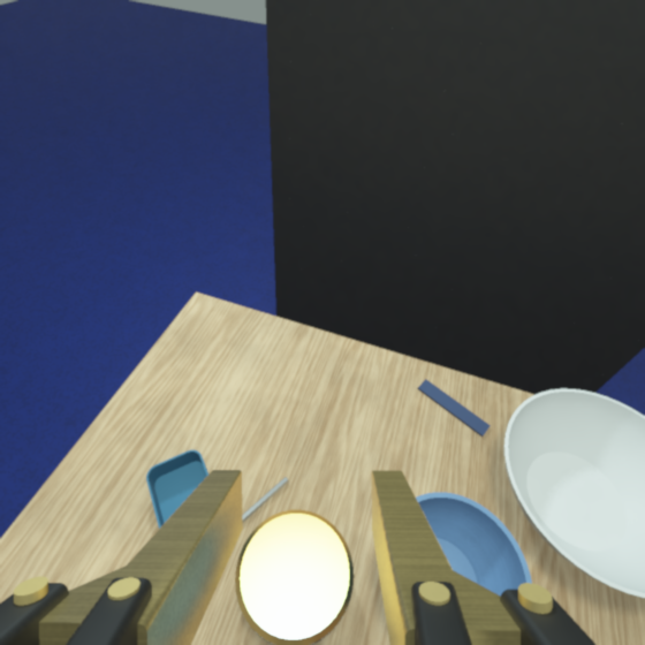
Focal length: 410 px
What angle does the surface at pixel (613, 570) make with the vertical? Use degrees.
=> 41
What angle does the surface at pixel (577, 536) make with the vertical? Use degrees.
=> 90
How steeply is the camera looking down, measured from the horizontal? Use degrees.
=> 49
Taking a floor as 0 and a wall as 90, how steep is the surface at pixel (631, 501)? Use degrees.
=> 44
